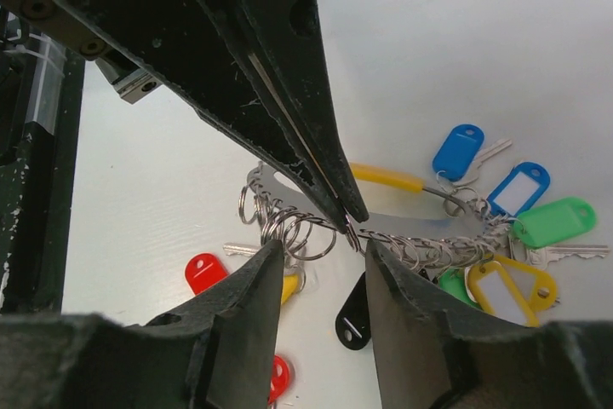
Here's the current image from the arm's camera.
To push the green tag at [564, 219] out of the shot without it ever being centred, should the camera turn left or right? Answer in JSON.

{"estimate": "left"}

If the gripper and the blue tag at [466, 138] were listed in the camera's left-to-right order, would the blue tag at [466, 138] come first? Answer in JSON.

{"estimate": "no"}

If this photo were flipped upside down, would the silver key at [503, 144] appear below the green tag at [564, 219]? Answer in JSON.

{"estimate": "yes"}

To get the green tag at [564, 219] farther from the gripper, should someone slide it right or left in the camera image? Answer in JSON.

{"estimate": "right"}

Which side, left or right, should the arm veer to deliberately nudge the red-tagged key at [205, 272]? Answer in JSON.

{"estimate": "left"}

